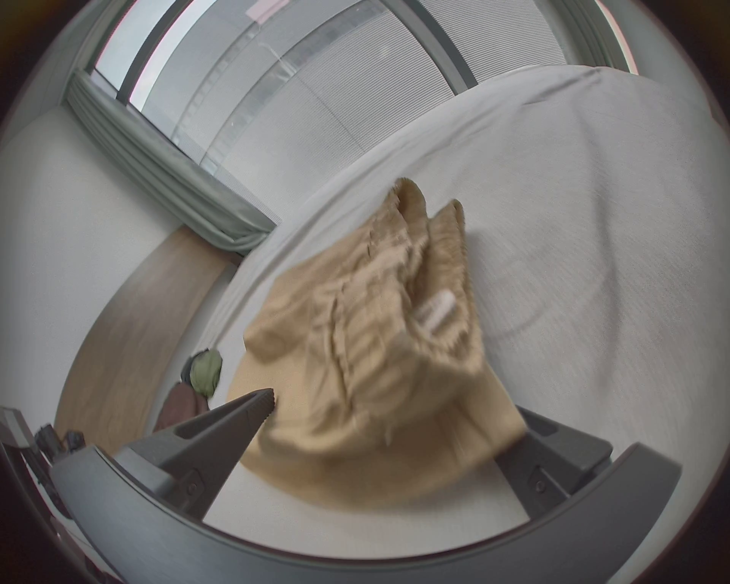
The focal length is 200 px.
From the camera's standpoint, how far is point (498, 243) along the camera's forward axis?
4.48 inches

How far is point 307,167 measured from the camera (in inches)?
37.59

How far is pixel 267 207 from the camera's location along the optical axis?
109.9cm

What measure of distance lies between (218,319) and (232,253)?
639 millimetres

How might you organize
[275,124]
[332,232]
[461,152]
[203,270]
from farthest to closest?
[203,270]
[275,124]
[332,232]
[461,152]

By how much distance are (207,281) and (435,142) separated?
120.0 centimetres

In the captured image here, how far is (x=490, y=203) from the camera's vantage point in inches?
5.43

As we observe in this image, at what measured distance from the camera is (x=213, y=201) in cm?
87.1

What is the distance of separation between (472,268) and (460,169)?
0.161 metres

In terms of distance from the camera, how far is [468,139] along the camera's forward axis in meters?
0.232

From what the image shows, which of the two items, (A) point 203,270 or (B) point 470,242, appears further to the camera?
(A) point 203,270

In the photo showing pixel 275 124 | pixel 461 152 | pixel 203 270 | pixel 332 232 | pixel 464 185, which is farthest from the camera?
pixel 203 270

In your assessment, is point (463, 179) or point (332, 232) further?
point (332, 232)

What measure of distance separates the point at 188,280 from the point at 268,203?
2.119ft

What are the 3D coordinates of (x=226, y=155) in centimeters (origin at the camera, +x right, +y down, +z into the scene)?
(-79.9, -79.3, 85.2)

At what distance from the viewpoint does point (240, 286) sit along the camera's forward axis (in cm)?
68.9

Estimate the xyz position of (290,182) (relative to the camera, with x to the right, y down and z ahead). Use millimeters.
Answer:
(-428, -631, 1008)

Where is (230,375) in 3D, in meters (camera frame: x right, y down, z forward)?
(-0.235, 0.145, 0.289)

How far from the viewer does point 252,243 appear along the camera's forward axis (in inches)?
41.78

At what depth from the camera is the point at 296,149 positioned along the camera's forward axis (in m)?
0.886

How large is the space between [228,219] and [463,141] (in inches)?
47.56

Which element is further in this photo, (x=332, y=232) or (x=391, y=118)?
(x=391, y=118)

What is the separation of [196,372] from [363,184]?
0.546 m
